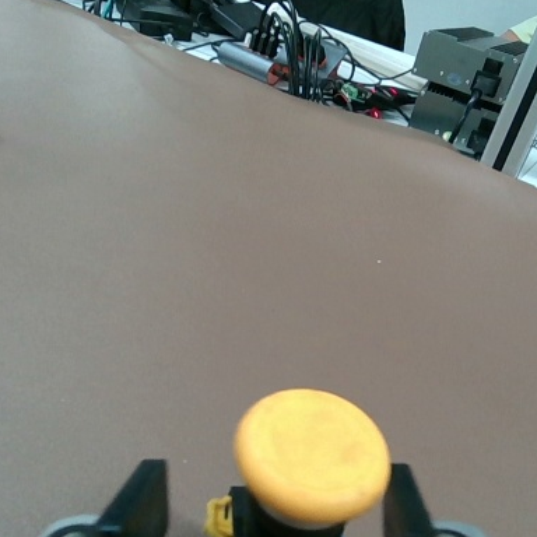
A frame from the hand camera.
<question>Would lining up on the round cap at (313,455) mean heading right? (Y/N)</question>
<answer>Y</answer>
